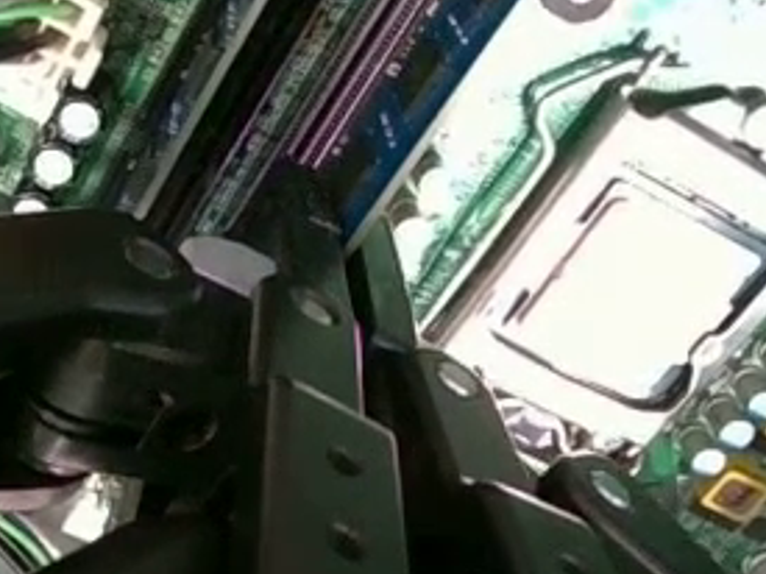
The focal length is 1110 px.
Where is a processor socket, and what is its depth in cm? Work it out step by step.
Position in the image: (655, 249)
Edge pixels: (542, 406), (735, 143)
Size in the image = √((735 - 542)² + (406 - 143)²) = 326 px
Physical size ≈ 5.4 cm
Distance from the camera = focal length × physical size / size in the image = 1110 × 5.4 / 326 = 18.4 cm
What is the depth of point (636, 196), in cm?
17.5
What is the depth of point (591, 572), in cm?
9.8
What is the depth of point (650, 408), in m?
0.20
